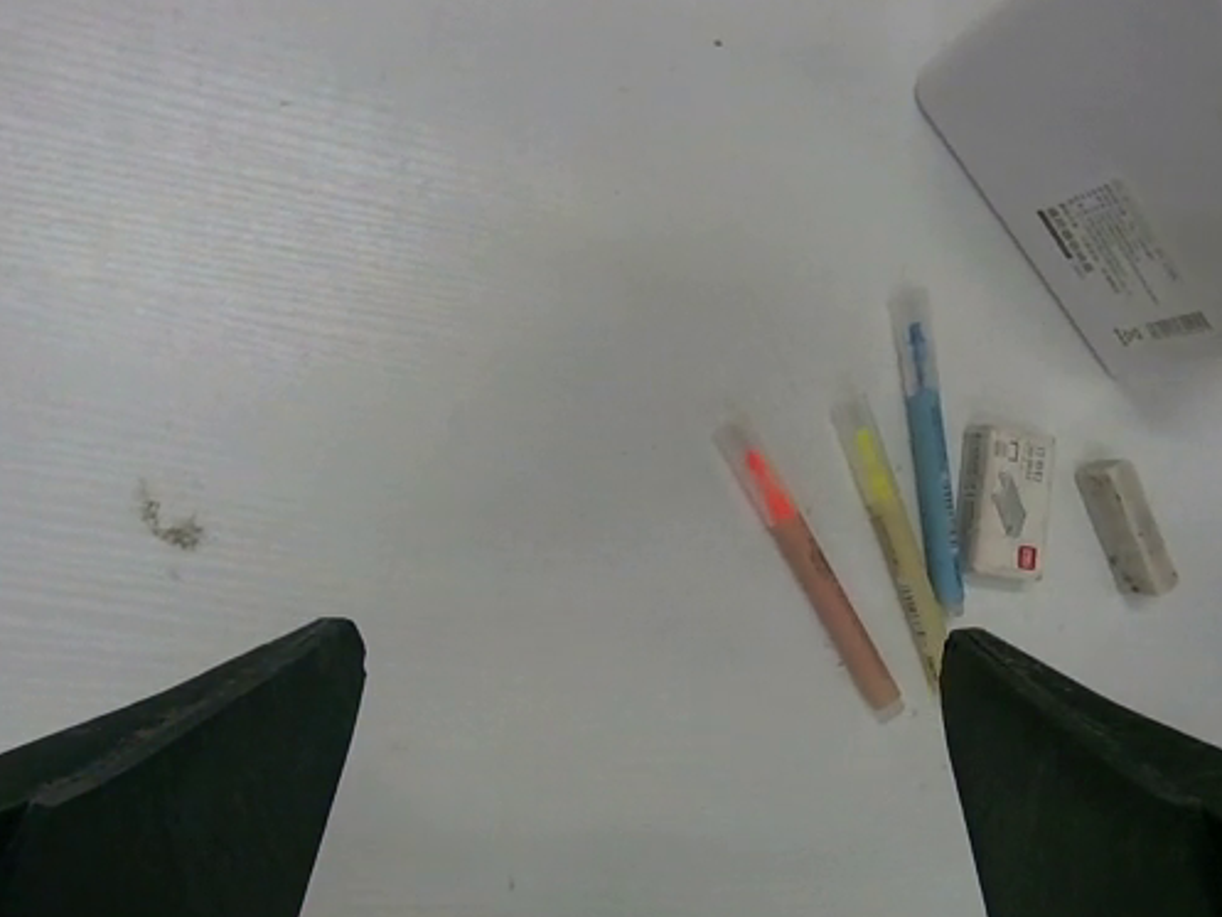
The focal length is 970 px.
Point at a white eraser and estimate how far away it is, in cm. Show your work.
Location: (1004, 475)
Endpoints: (998, 579), (1010, 427)
Size in pixels = √((1010 - 998)² + (579 - 427)²) = 152 px
Real size ≈ 5.4 cm
Depth = focal length · real size / size in pixels = 970 · 5.4 / 152 = 34.5 cm
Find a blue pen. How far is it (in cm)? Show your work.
Location: (913, 308)
Endpoints: (907, 292), (951, 613)
Size in pixels = √((951 - 907)² + (613 - 292)²) = 324 px
Real size ≈ 11.7 cm
Depth = focal length · real size / size in pixels = 970 · 11.7 / 324 = 35.0 cm
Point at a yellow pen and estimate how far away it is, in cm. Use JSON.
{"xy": [851, 419], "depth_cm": 33.8}
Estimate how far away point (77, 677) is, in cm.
26.0
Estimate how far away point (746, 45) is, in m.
0.33
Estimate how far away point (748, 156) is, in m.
0.33
